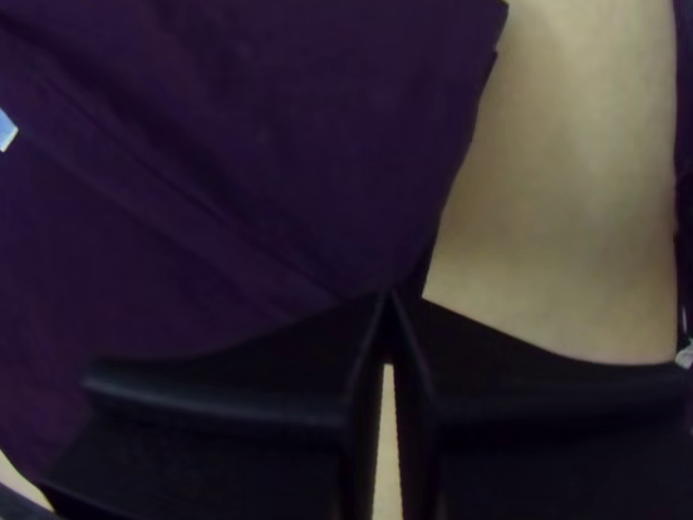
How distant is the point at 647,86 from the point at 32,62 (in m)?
0.333

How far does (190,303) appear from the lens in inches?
7.52

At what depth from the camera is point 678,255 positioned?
17.2cm

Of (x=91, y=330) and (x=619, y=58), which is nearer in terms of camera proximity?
(x=619, y=58)

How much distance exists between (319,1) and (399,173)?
8.4 cm

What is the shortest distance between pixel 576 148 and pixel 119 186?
217mm

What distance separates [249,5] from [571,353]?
8.80 inches

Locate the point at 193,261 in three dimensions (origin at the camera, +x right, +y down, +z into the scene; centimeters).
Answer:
(-6.9, 0.3, 18.7)

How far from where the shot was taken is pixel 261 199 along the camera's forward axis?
175 mm

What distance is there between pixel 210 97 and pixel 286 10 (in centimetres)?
5.0

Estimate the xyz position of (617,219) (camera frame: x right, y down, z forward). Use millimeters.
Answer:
(128, -15, 176)

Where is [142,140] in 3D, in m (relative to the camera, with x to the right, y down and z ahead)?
(-0.096, -0.051, 0.178)

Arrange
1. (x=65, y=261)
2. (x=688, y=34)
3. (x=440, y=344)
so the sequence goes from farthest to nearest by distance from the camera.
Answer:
1. (x=65, y=261)
2. (x=688, y=34)
3. (x=440, y=344)

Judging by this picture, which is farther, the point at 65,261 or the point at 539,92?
the point at 65,261

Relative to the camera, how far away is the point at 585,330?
185 millimetres

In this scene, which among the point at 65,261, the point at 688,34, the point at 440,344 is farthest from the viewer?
the point at 65,261

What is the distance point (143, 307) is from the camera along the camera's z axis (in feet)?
0.642

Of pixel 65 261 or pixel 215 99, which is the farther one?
pixel 65 261

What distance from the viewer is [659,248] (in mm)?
175

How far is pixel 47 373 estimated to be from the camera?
214 millimetres

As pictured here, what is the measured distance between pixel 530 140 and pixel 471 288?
0.073m

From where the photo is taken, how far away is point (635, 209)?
0.174 meters

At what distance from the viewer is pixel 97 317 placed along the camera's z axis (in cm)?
20.1
